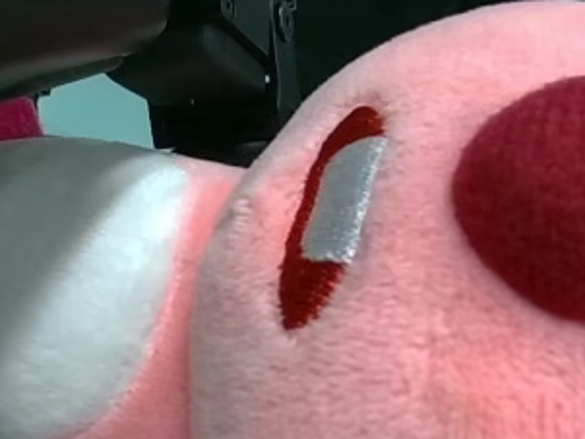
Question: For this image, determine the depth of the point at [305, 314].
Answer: about 3.0 in

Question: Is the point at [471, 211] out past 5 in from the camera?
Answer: no

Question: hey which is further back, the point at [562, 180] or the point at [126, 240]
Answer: the point at [126, 240]

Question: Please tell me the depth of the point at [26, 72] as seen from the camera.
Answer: about 3.0 in

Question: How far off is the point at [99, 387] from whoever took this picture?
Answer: about 3.3 in

